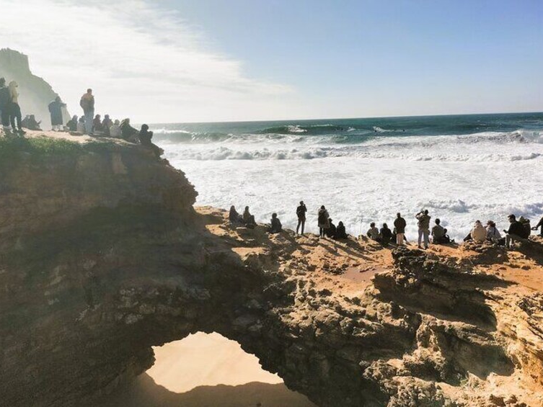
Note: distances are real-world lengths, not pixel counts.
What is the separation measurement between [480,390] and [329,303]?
3.23 m

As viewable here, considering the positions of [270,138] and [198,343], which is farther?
[270,138]

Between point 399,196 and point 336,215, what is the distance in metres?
5.08

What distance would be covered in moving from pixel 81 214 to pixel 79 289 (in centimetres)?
192

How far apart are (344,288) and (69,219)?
6.93m

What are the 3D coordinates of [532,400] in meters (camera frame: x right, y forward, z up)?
(3.79, 5.48, -2.86)

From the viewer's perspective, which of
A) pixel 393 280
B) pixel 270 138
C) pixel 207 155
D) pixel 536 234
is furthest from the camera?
pixel 270 138

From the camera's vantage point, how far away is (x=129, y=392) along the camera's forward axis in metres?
10.00

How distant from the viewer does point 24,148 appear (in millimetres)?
9190

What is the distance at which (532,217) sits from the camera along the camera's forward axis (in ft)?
61.6

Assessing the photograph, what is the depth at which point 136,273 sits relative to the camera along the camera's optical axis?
9.61m

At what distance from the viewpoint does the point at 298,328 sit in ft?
27.5

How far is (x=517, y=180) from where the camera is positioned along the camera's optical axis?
25700mm

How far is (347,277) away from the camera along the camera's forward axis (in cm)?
970

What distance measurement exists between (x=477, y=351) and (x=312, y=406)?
15.2 feet

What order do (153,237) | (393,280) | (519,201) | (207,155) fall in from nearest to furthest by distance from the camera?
(393,280) < (153,237) < (519,201) < (207,155)

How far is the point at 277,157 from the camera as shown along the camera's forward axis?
42027 mm

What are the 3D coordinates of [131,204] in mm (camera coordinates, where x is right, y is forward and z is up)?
(-3792, 10477, -19)

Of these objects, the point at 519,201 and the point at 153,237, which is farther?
the point at 519,201

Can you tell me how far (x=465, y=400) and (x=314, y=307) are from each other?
134 inches

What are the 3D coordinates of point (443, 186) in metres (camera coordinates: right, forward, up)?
(11.38, 25.17, 1.15)

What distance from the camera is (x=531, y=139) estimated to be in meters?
48.6

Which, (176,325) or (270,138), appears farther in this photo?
(270,138)
